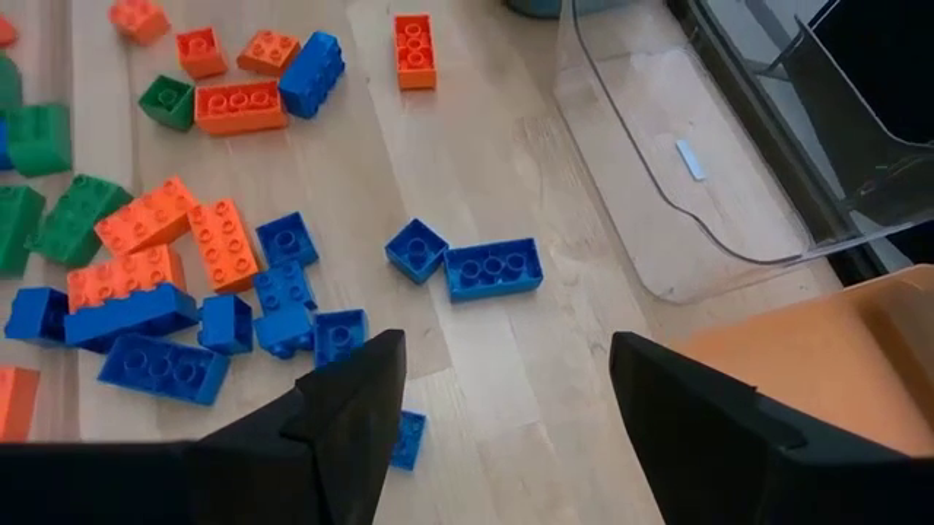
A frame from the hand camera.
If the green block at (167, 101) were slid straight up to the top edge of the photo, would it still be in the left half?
yes
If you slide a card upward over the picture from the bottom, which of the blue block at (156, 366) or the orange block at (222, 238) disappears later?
the orange block
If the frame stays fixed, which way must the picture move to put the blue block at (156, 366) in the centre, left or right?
right
